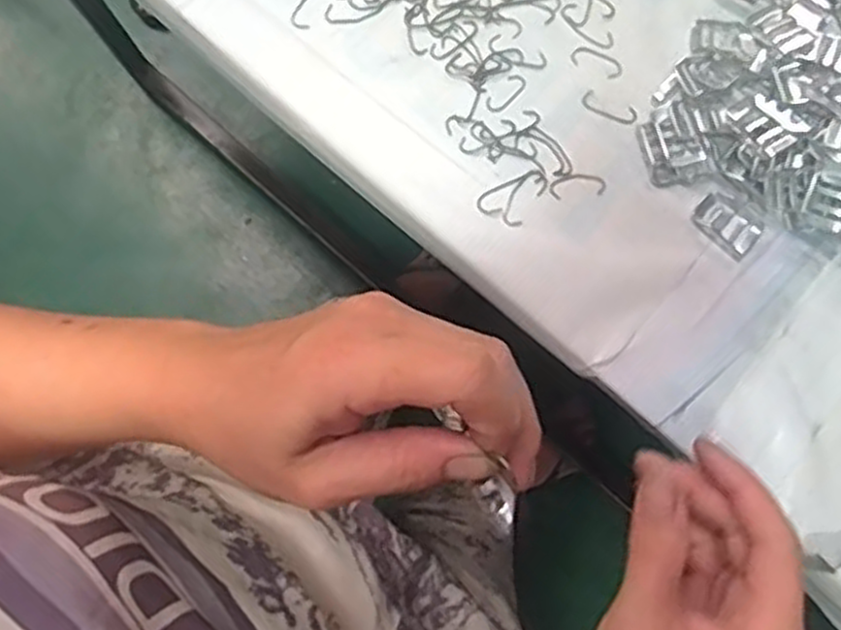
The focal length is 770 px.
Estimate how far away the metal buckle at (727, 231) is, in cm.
45.2
